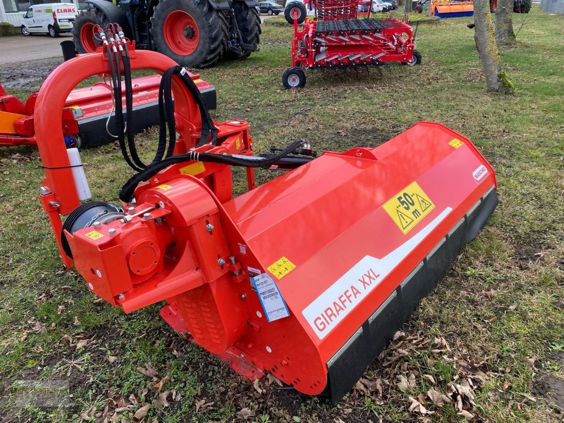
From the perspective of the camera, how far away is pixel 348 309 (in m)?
2.22

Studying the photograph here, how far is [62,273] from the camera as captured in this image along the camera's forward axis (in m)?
3.47

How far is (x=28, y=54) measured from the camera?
598 inches

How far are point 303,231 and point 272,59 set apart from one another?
10.8 meters

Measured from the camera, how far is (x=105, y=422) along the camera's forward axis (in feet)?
7.45

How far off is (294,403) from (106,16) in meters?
11.0

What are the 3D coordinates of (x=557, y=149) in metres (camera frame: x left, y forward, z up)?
(-3.62, 5.42, 0.81)

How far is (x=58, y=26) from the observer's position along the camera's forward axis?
2062cm

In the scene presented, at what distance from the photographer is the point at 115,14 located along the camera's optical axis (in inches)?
416

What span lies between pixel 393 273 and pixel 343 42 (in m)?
6.94

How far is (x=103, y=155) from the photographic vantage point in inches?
232

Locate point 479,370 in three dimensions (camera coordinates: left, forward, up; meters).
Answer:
(-1.19, 2.49, -0.96)

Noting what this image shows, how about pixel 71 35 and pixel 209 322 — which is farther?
pixel 71 35

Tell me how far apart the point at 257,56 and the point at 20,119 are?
8382 millimetres

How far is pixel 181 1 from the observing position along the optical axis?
9.51 meters

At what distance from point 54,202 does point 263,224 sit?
1.48m

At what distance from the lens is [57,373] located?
2592mm

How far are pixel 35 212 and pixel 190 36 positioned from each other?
7.28 meters

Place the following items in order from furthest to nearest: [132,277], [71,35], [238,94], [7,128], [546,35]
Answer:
[71,35], [546,35], [238,94], [7,128], [132,277]

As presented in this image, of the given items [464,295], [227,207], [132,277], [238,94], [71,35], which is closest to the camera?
[132,277]

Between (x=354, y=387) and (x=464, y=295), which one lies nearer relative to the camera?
(x=354, y=387)

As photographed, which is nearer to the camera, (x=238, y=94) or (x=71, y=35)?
(x=238, y=94)

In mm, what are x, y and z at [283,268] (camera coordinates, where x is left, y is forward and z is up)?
(-7, 2145, -298)
